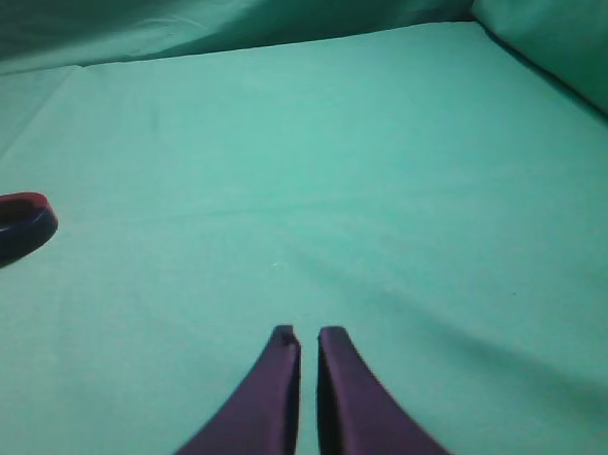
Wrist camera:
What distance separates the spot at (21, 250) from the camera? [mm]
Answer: 354 mm.
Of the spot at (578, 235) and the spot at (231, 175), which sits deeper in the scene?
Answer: The spot at (231, 175).
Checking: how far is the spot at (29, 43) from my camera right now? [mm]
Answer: 606 mm.
